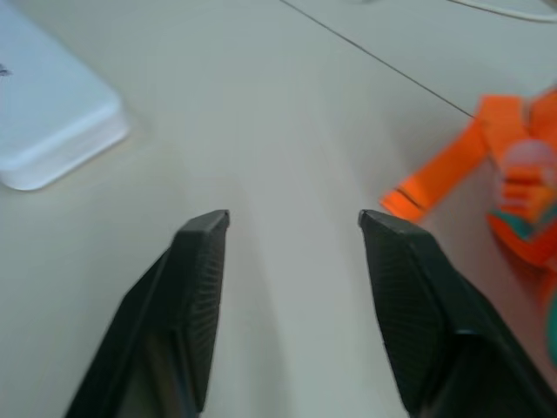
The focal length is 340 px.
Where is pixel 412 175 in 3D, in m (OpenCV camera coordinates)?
(0.089, -0.021, 0.220)

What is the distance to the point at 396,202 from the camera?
20.6cm

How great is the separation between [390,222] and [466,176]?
0.570 feet

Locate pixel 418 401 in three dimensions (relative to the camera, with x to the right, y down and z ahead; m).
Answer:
(0.028, 0.037, 0.065)

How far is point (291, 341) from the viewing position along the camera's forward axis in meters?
0.154

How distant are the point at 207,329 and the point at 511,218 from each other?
184 mm

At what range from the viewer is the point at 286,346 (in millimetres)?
153

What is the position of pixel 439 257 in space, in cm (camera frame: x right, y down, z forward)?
(3.2, 1.0, 6.6)

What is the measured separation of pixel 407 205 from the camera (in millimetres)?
207

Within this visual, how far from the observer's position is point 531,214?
0.174 metres

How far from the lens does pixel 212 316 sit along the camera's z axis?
0.243 ft

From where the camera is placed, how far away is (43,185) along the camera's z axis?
0.192m

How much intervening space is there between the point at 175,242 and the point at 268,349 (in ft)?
0.329

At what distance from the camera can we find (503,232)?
18.9 cm

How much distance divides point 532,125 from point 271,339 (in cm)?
19.7

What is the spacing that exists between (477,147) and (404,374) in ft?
0.715

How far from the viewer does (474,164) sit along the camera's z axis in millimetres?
232

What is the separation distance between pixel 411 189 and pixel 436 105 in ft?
0.323
